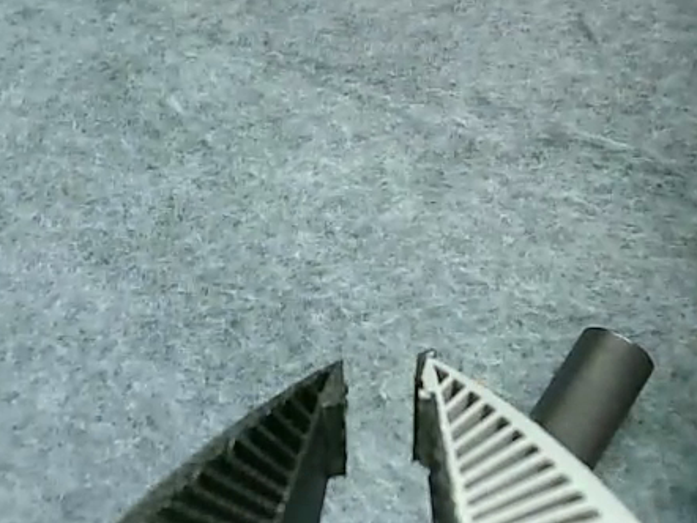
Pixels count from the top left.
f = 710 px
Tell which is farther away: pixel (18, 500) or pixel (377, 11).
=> pixel (377, 11)
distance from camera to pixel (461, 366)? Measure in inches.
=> 7 inches
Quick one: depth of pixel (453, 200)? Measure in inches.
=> 7 inches
